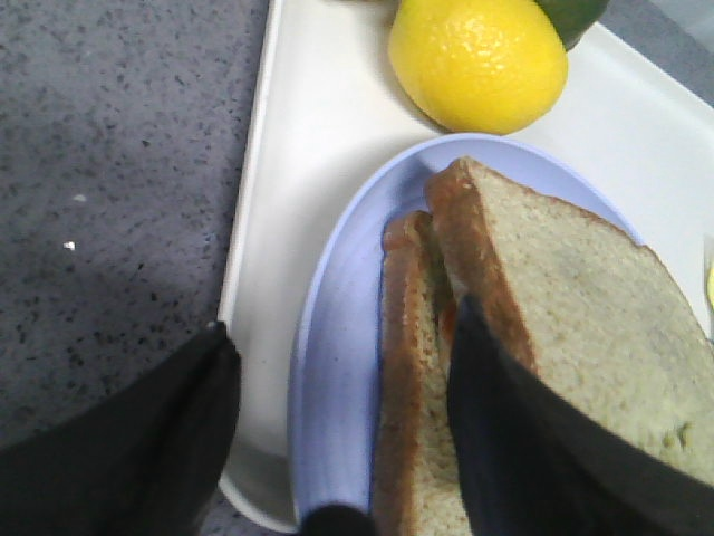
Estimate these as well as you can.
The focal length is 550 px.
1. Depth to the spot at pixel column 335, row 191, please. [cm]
around 21.4 centimetres
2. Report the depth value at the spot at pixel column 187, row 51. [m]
around 0.191 metres
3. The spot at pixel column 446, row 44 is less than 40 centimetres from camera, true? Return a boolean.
true
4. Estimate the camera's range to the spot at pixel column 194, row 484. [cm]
around 9.3 centimetres
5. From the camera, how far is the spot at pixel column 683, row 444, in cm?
around 18.3 centimetres
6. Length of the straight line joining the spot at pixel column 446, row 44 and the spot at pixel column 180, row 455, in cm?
around 16.9 centimetres
